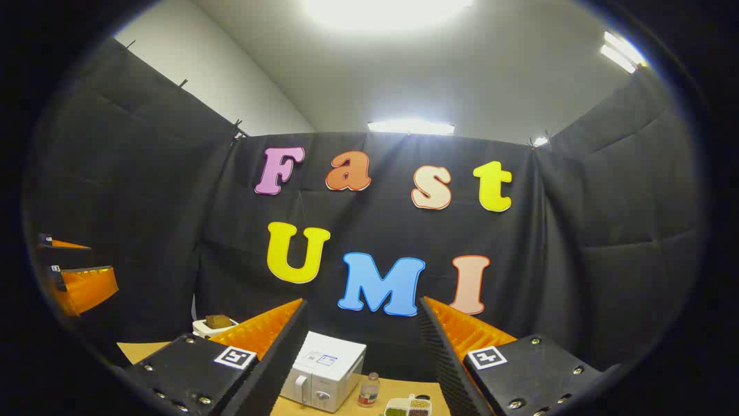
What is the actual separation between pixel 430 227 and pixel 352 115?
2.44 m

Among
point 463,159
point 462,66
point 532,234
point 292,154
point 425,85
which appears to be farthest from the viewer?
point 425,85

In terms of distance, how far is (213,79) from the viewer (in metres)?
1.32

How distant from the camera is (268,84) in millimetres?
2000

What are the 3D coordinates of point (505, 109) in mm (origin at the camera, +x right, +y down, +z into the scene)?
(1663, -1353, 2062)

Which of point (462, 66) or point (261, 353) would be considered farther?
point (462, 66)

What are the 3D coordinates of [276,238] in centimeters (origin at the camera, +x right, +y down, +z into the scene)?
(-45.1, 16.9, 99.2)

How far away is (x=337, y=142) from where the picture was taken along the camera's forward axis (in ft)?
3.67

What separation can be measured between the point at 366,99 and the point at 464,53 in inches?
52.70

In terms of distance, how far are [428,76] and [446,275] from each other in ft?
7.18

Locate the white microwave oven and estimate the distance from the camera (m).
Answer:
[323,369], 0.453 m

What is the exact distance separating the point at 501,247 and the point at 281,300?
1018 mm

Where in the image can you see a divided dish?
[409,408]

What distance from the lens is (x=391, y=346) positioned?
742 millimetres

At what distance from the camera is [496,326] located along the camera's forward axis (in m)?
0.68

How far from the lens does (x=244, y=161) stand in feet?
3.87

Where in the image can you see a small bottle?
[370,389]

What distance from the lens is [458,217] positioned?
0.87m

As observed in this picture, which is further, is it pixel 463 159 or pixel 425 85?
pixel 425 85

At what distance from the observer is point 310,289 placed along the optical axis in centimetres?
88.6
